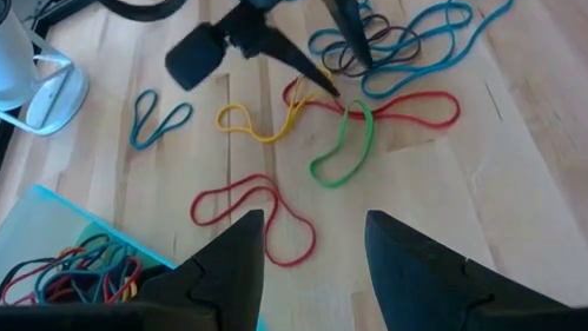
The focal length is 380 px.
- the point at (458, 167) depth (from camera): 0.25 m
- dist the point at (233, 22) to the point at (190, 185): 0.16 m
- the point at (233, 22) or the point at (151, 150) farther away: the point at (151, 150)
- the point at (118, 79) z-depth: 0.47 m
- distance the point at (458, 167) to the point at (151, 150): 0.29 m
